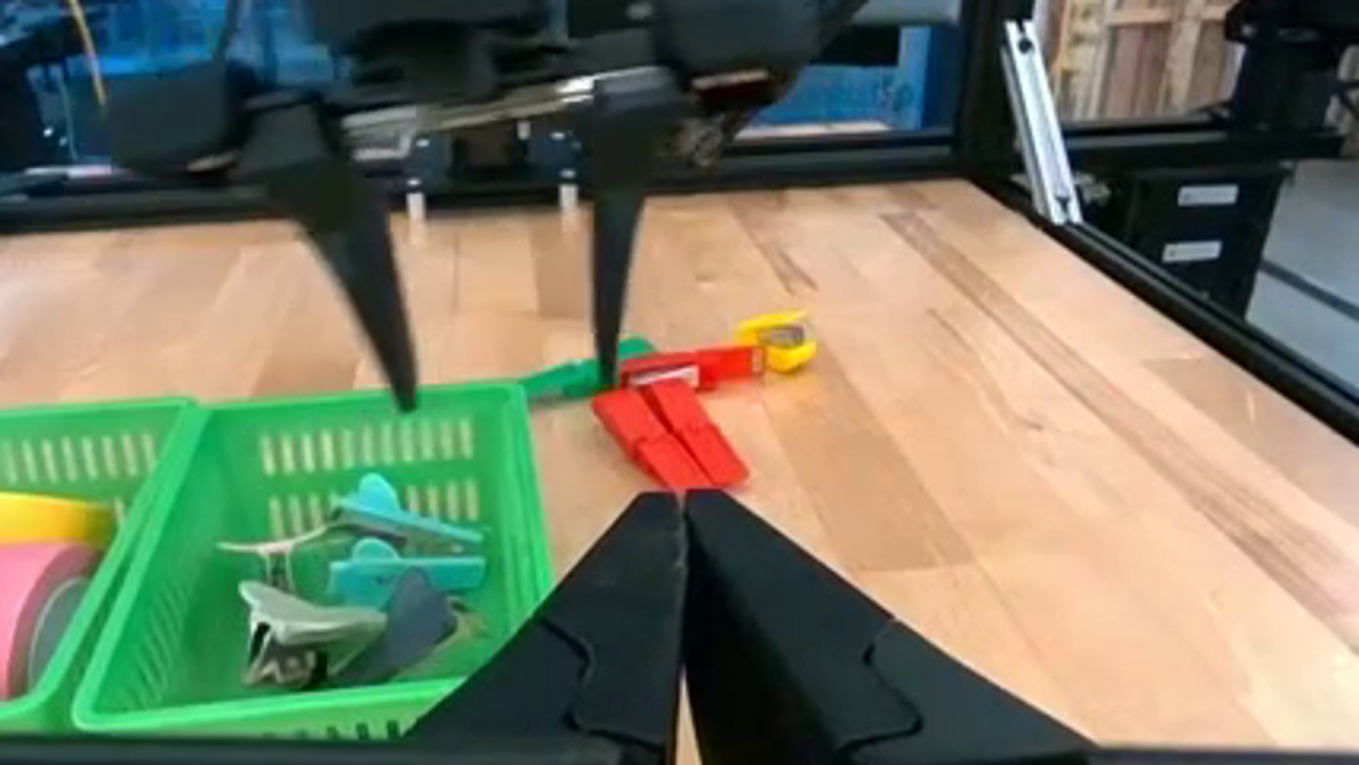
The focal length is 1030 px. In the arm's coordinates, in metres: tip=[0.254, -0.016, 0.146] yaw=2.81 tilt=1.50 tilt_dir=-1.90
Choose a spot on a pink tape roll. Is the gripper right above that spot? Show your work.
Pink tape roll: at (20, 585)
Going straight down, the gripper lands: below the image
Offset right in the image ~ -0.169 m
Offset up in the image ~ 0.142 m
Image right, in the arm's axes = (cos(yaw), sin(yaw)) = (cos(2.81), sin(2.81)) = (-0.946, 0.326)
Image up, in the arm's axes = (-sin(yaw), cos(yaw)) = (-0.326, -0.946)
Move = offset right * image right + offset up * image up = -0.169 * (-0.946, 0.326) + 0.142 * (-0.326, -0.946) = (0.114, -0.189) m
Goal = tip + move = (0.254, -0.016) + (0.114, -0.189) = (0.368, -0.205) m
Distance to move = sqrt(0.114**2 + (-0.189)**2) = 0.221 m
Lined up (within 0.02 m)? 0.221 >= 0.02, so no
